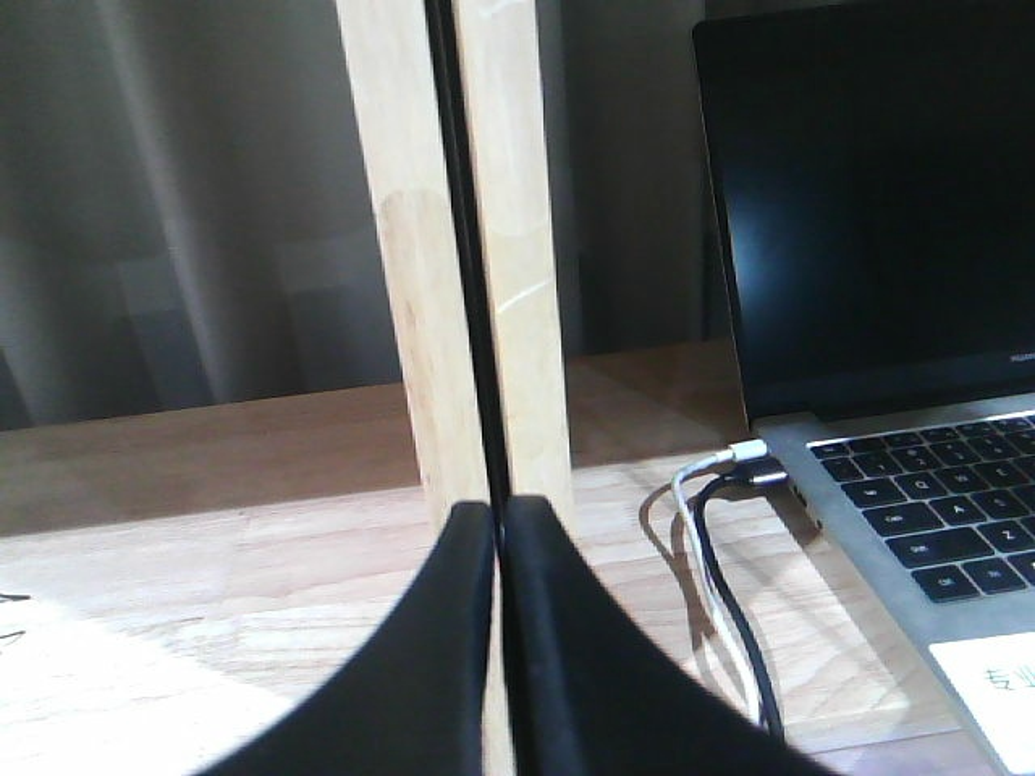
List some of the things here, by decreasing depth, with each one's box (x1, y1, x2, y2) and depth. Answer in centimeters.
silver laptop: [694, 0, 1035, 774], 42.6 cm
white cable: [671, 440, 768, 726], 40.1 cm
black cable: [692, 469, 784, 740], 27.7 cm
light wooden board: [454, 0, 574, 524], 18.5 cm
light wooden board: [338, 0, 488, 525], 17.9 cm

